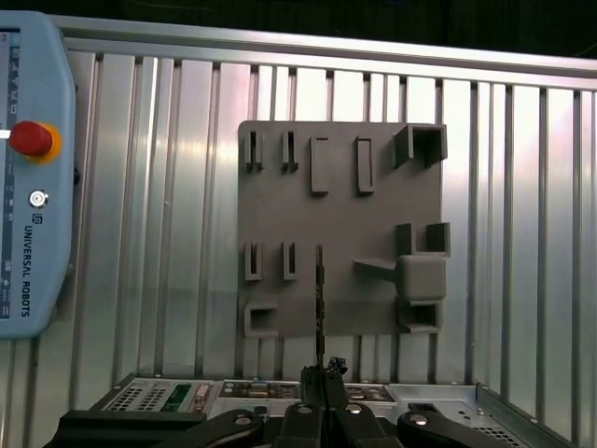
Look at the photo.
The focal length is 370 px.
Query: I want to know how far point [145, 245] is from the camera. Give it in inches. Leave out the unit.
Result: 14.4
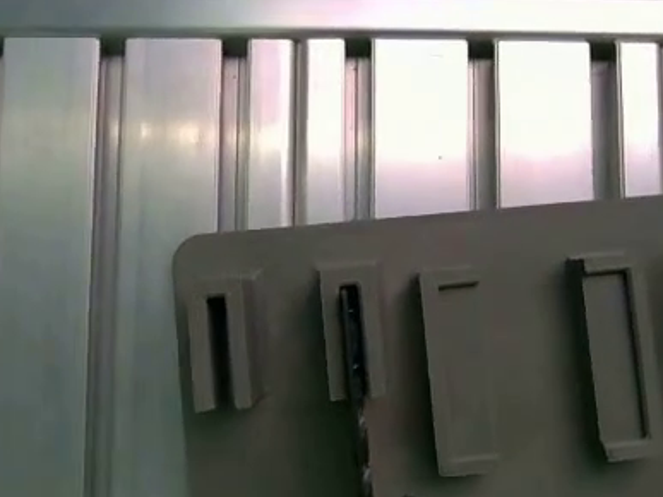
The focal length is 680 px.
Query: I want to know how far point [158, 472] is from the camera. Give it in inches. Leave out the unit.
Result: 8.0
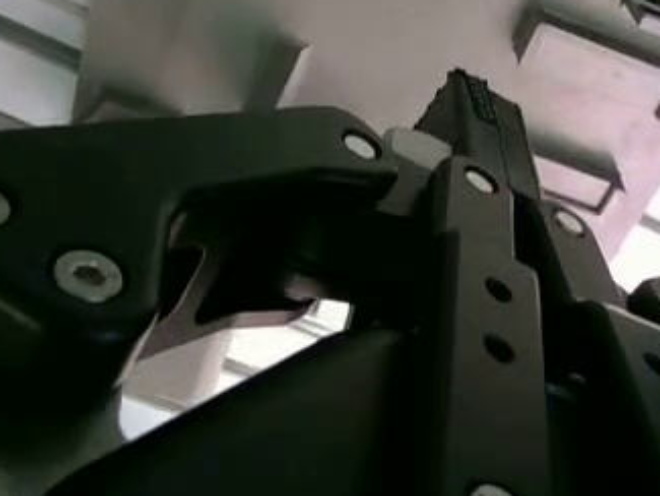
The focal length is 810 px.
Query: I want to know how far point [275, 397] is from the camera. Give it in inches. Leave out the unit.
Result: 3.1
